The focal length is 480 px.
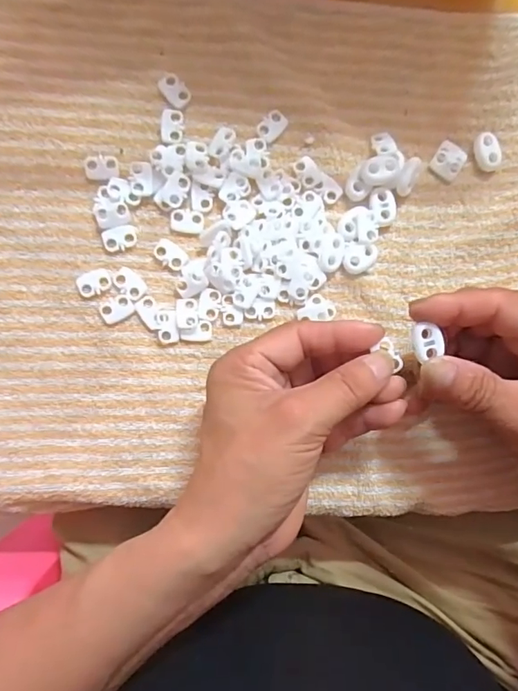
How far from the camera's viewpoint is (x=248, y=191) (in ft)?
0.963

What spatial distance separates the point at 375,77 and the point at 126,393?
0.236m

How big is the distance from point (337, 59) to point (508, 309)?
0.181m

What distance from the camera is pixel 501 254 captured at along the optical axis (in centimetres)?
30.7

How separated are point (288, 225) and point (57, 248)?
0.430 ft

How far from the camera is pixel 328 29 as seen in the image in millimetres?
305

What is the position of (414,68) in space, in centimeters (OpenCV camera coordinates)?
(9.3, -16.1, 30.6)

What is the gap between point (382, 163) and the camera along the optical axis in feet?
0.952

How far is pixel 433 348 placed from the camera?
0.242 m

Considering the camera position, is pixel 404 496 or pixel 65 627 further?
pixel 404 496

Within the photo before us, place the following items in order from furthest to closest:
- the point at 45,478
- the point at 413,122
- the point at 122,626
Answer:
1. the point at 413,122
2. the point at 45,478
3. the point at 122,626

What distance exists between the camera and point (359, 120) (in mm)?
303

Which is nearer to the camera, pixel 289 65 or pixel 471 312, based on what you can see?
pixel 471 312

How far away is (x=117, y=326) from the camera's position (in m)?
0.286

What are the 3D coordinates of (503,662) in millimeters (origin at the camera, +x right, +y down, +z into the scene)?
(182, 237, 323)

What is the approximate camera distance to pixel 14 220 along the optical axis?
0.947 feet

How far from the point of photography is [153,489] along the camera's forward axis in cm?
28.2

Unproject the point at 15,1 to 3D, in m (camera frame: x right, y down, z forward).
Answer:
(-0.129, -0.181, 0.295)

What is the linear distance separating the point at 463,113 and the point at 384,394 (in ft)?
0.617

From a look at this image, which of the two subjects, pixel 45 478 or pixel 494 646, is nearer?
pixel 45 478

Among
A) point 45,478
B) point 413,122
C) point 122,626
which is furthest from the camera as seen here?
point 413,122

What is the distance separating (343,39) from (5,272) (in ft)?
0.771

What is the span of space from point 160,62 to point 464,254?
0.680 feet
